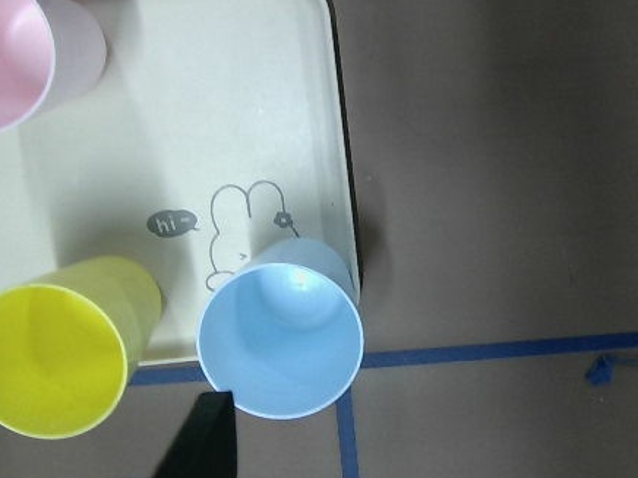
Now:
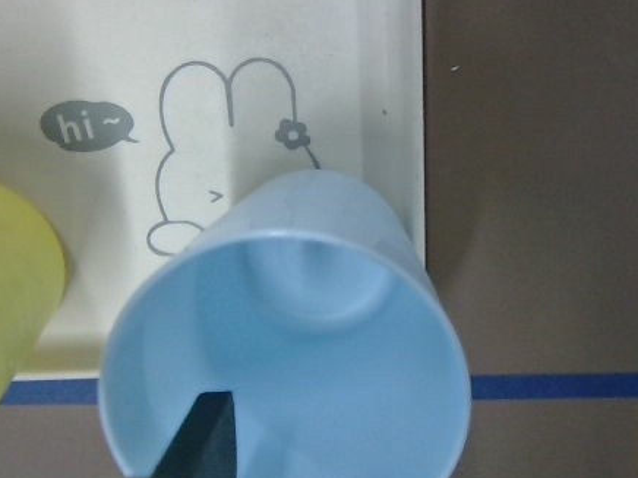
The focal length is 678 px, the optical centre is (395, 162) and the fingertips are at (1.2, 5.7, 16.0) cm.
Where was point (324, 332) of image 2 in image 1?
[306, 328]
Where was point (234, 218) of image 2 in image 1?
[252, 267]
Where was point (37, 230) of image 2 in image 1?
[148, 281]
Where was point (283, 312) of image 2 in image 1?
[283, 318]
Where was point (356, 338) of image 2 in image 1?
[323, 329]
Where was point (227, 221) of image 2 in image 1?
[248, 269]
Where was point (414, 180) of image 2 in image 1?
[350, 239]
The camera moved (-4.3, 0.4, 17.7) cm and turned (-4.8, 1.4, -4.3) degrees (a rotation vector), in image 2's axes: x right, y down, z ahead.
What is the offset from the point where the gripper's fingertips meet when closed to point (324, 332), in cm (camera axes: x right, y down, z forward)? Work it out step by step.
Match in image 1: (306, 328)
Lens distortion: small
Corrected for the turn = (306, 328) rotated by (4.8, -1.4, 4.3) degrees = (281, 262)
Shift in y = 262 - 332 = -70 px
Pixels from centre = 262 - 162 = 100 px
Depth = (focal length × move down - pixels from centre × move ahead) / shift = (678 × 0.4 - 100 × 17.7) / (-70) = (271.2 - 1770) / (-70) = -1498.8 / (-70) = 21.4 cm
Right of the camera = (x - centre x) × depth / focal length = (324 - 395) × 21.4 / 678 = -2.2 cm
Down from the camera = (y - centre y) × depth / focal length = (332 - 162) × 21.4 / 678 = 5.4 cm
From the fingertips = (right, down, depth) - fingertips = (-2.2, 5.4, 21.4) - (1.2, 5.7, 16.0) = (-3.4, -0.3, 5.4) cm
Between the fingers? no
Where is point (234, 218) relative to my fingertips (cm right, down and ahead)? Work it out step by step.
Match in image 1: (252, 267)
Lens distortion: small, but the parallax is too slight for a reliable depth
Depth ≈ 16.4 cm
Right of the camera = (x - centre x) × depth / focal length = (234 - 395) × 16.4 / 678 = -3.9 cm
Down from the camera = (y - centre y) × depth / focal length = (218 - 162) × 16.4 / 678 = 1.4 cm
From the fingertips = (right, down, depth) - fingertips = (-3.9, 1.4, 16.4) - (1.2, 5.7, 16.0) = (-5.1, -4.3, 0.4) cm
Between the fingers? no
